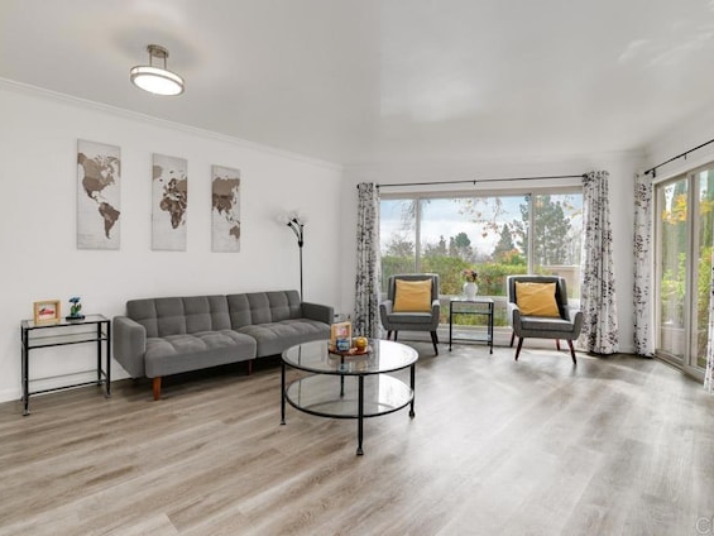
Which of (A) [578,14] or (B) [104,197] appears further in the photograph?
(B) [104,197]

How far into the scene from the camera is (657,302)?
465 centimetres

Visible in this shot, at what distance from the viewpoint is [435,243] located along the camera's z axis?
5916 mm

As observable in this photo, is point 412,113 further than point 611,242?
No

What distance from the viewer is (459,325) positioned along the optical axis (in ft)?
18.9

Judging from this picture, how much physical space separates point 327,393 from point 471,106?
109 inches

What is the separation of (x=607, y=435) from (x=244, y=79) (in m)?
3.63

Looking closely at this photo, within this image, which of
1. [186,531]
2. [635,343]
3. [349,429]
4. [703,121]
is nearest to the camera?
[186,531]

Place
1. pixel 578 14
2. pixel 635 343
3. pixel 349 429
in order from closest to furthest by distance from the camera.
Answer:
1. pixel 578 14
2. pixel 349 429
3. pixel 635 343

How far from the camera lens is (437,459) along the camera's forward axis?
2.32m

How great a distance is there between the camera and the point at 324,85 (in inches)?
125

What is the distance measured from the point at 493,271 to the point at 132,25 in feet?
15.8

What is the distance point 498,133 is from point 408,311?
238 centimetres

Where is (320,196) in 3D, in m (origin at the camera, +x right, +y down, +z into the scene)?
(-0.52, -1.04, 5.82)

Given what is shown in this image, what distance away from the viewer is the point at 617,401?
3.24 meters

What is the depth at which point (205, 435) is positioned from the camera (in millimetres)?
2683

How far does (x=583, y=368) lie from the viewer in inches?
166

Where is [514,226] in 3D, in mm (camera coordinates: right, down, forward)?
(2232, -579, 5555)

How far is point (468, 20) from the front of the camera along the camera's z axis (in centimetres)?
223

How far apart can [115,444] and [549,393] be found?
10.8 ft

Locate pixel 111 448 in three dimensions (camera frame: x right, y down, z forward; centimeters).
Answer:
(-150, 111, 251)

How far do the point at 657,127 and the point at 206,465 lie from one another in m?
5.01
